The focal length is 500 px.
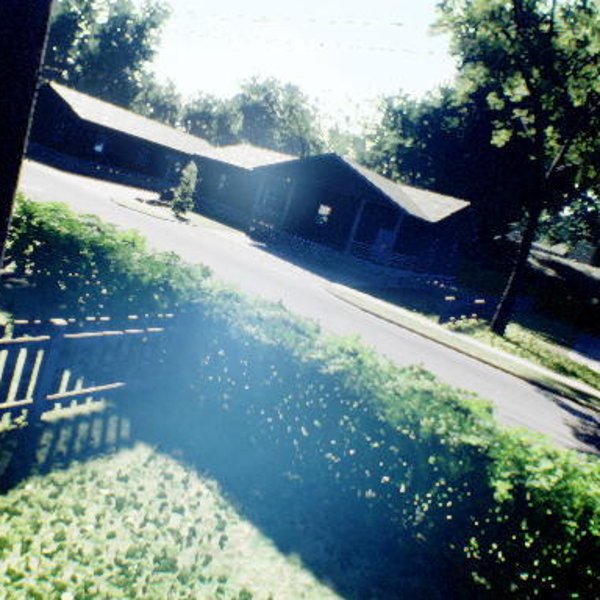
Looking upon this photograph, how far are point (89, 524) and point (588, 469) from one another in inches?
200

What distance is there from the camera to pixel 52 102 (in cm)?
4149

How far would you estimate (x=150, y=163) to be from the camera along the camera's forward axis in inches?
1868

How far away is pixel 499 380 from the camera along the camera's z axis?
16.5 meters

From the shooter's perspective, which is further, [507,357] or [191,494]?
[507,357]

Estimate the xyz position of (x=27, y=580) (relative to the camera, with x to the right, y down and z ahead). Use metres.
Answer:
(-2.19, 2.20, 4.09)

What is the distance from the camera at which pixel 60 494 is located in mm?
5071

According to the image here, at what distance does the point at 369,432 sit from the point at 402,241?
93.6 feet

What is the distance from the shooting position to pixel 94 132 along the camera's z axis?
135 ft

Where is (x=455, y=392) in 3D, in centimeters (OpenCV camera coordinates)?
(192, 112, 672)

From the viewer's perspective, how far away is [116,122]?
4290 cm

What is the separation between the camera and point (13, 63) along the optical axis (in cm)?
448

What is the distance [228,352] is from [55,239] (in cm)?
470

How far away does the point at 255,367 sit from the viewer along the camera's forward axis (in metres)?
7.01

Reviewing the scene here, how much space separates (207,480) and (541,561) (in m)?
3.50

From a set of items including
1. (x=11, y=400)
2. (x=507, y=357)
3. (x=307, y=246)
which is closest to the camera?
(x=11, y=400)

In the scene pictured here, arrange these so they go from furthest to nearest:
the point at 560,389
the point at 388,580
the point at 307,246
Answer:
the point at 307,246, the point at 560,389, the point at 388,580

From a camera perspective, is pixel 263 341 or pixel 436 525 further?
pixel 263 341

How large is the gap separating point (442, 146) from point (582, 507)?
45251 mm

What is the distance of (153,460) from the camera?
6.18 m

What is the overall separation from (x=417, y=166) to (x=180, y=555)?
54840 mm

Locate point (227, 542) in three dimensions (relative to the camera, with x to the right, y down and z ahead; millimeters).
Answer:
(-769, 2412, 5352)

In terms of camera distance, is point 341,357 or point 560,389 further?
point 560,389
